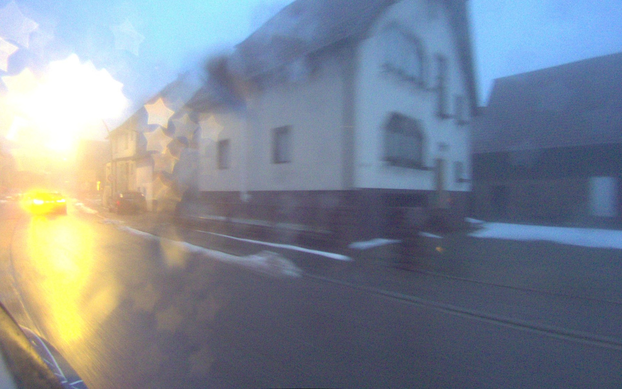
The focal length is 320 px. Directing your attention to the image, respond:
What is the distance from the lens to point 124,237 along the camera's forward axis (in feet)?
38.7

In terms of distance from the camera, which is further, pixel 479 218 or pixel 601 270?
pixel 479 218

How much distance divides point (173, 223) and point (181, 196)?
5.20 m

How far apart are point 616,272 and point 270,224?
8.10 metres

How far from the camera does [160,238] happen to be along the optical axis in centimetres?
1092

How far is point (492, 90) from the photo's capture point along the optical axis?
7.38 ft

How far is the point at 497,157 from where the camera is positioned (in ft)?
57.3

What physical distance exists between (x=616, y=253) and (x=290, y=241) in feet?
26.4

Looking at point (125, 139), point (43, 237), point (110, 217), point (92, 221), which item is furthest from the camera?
point (125, 139)

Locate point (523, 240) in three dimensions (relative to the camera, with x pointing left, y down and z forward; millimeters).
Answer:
(-6835, 1442, 10151)

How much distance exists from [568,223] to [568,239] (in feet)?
22.0

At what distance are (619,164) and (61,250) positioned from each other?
21330mm

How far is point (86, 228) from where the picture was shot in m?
14.9

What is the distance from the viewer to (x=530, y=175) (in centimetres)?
1645

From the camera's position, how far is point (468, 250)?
28.1 feet

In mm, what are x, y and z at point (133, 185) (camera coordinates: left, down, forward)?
(13630, -611, 25576)

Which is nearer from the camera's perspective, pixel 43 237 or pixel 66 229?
pixel 43 237

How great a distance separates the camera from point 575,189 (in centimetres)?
1526

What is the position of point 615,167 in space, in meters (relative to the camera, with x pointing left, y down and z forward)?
(-13.61, -1.10, 14.24)

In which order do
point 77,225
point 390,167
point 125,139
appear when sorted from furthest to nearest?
1. point 125,139
2. point 77,225
3. point 390,167

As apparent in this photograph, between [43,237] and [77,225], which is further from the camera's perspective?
[77,225]

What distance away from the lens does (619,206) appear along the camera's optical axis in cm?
1431

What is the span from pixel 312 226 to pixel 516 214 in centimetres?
1304
